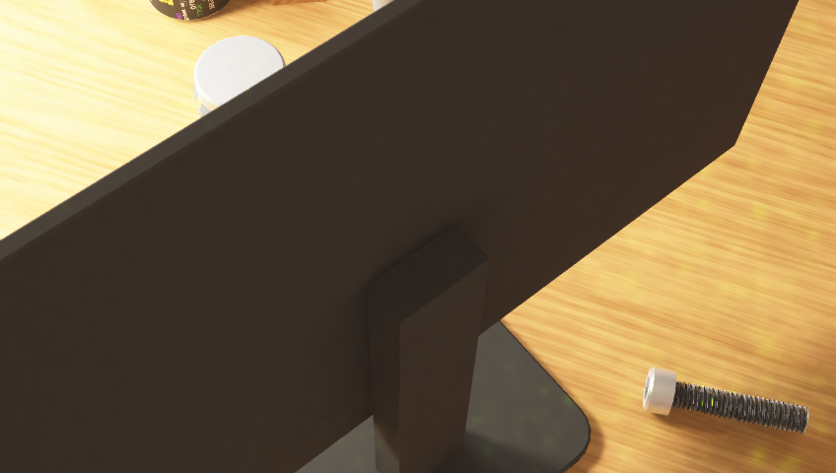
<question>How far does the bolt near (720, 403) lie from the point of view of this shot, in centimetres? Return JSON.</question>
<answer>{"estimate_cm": 81.7}</answer>
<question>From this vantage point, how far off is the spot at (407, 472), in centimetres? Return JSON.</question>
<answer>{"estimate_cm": 76.2}</answer>
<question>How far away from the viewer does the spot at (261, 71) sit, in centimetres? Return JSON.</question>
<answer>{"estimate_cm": 80.4}</answer>
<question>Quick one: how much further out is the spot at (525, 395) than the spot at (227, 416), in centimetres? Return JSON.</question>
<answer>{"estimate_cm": 25.7}</answer>
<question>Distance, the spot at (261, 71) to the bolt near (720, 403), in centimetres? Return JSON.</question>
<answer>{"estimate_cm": 38.3}</answer>
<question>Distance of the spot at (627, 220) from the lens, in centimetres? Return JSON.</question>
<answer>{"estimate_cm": 77.8}</answer>
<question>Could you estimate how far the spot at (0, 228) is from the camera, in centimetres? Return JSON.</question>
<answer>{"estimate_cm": 90.0}</answer>
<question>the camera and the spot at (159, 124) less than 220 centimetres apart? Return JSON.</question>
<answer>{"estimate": true}</answer>
